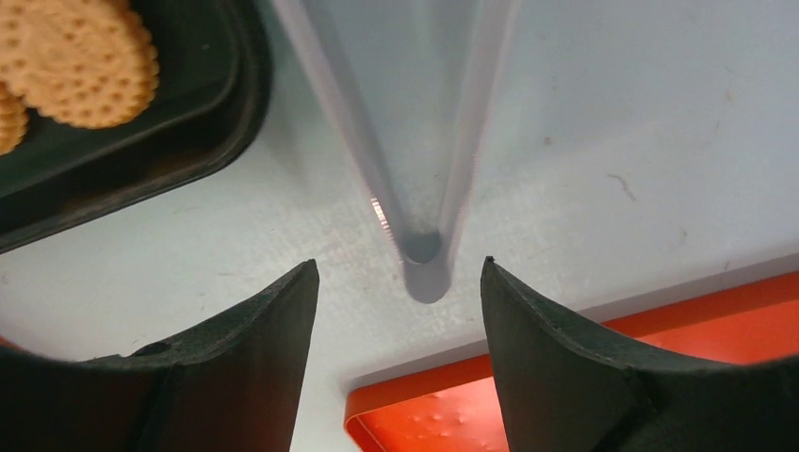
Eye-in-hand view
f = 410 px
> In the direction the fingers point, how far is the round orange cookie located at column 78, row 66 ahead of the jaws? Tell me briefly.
Close to 3.5 cm.
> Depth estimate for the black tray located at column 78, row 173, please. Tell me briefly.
Approximately 15.0 cm.
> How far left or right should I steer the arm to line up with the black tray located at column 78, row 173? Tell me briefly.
11.9 cm left.
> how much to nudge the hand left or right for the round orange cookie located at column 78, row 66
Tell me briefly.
About 9.7 cm left, I think.
